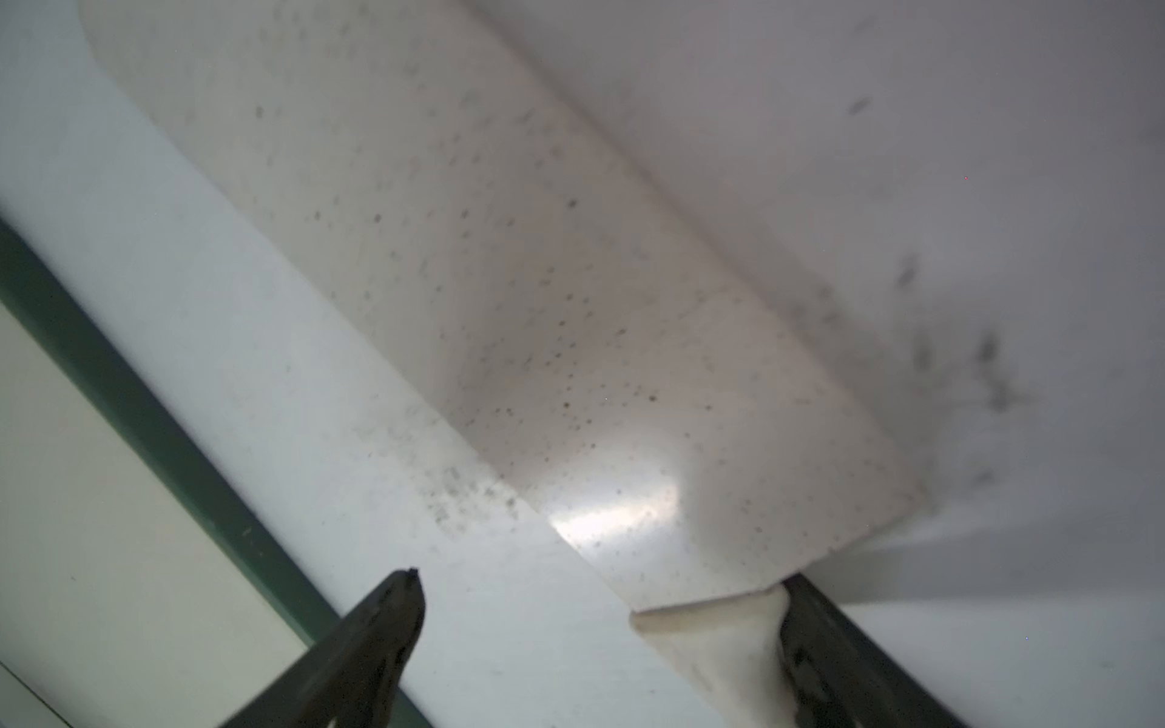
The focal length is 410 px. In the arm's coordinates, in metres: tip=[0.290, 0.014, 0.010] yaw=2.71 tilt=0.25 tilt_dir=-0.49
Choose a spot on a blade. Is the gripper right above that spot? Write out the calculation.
Blade: pixel (503, 283)
Going straight down, the gripper lands at: (589, 576)
Offset right in the image ≈ -0.018 m
Offset up in the image ≈ 0.066 m
Image right, in the arm's axes = (cos(yaw), sin(yaw)) = (cos(2.71), sin(2.71)) = (-0.908, 0.418)
Image up, in the arm's axes = (-sin(yaw), cos(yaw)) = (-0.418, -0.908)
Move = offset right × image right + offset up × image up = -0.018 × (-0.908, 0.418) + 0.066 × (-0.418, -0.908) = (-0.011, -0.067) m
Goal = tip + move = (0.290, 0.014) + (-0.011, -0.067) = (0.279, -0.053) m
Length of the move = √((-0.011)² + (-0.067)²) = 0.068 m
Lined up (within 0.02 m)? 0.068 ≥ 0.02, so no
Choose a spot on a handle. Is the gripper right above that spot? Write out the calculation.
Handle: pixel (718, 649)
Going straight down, the gripper lands at: (589, 576)
Offset right in the image ≈ 0.030 m
Offset up in the image ≈ -0.001 m
Image right, in the arm's axes = (cos(yaw), sin(yaw)) = (cos(2.71), sin(2.71)) = (-0.908, 0.418)
Image up, in the arm's axes = (-sin(yaw), cos(yaw)) = (-0.418, -0.908)
Move = offset right × image right + offset up × image up = 0.030 × (-0.908, 0.418) + (-0.001) × (-0.418, -0.908) = (-0.027, 0.013) m
Goal = tip + move = (0.290, 0.014) + (-0.027, 0.013) = (0.263, 0.027) m
Length of the move = √((-0.027)² + 0.013²) = 0.030 m
Lined up (within 0.02 m)? 0.030 ≥ 0.02, so no
